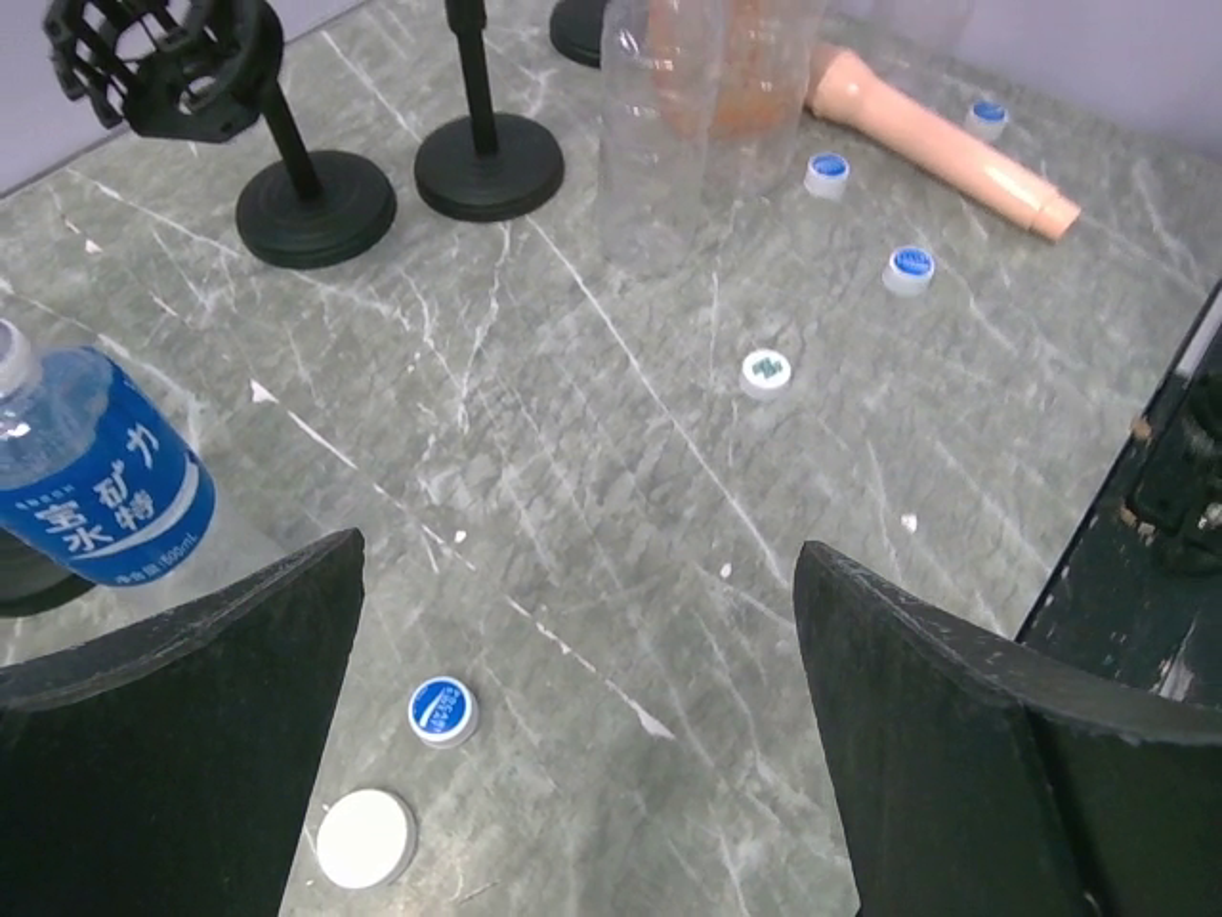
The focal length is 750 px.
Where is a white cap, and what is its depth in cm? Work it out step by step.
Pixel: (367, 831)
Edge pixels: (317, 839), (415, 839)
Size in pixels = 415 - 317 = 98 px
Real size ≈ 4.1 cm
Distance from the camera = focal length · real size / size in pixels = 750 · 4.1 / 98 = 31.4 cm
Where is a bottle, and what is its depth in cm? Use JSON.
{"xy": [659, 42], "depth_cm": 37.5}
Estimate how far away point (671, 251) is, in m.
0.495
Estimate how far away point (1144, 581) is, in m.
0.386
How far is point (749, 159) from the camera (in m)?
0.530
